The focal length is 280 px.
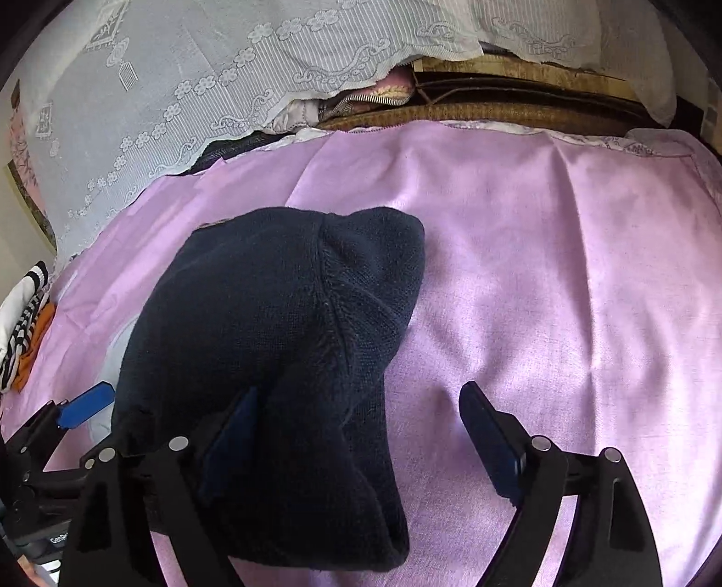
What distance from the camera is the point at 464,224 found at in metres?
0.184

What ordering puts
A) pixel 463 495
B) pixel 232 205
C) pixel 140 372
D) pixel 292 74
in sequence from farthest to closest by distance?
1. pixel 292 74
2. pixel 232 205
3. pixel 140 372
4. pixel 463 495

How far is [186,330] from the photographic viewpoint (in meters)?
0.124

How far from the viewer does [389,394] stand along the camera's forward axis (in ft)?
0.402

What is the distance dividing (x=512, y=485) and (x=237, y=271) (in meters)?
0.158

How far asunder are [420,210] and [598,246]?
0.135 meters

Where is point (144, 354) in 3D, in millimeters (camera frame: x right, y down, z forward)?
(-125, 33, 125)

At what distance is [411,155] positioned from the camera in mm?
229

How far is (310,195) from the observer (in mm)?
263

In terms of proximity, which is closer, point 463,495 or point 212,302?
point 463,495

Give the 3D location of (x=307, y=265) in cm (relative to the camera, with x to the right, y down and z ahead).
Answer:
(-2.8, -1.5, 14.5)

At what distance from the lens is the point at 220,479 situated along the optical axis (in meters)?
0.064

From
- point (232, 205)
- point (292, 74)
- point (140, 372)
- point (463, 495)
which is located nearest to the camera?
point (463, 495)

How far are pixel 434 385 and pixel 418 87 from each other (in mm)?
469

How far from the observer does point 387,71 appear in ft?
1.112

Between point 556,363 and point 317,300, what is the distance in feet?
0.397

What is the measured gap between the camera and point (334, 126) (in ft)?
1.366

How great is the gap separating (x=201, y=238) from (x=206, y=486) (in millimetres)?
184

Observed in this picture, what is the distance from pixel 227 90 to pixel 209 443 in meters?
0.614

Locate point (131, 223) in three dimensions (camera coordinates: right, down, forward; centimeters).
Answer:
(-46.1, -14.9, 41.9)

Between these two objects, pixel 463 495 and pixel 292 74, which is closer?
pixel 463 495

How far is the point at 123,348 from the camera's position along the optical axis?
0.203m

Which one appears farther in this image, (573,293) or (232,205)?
(232,205)
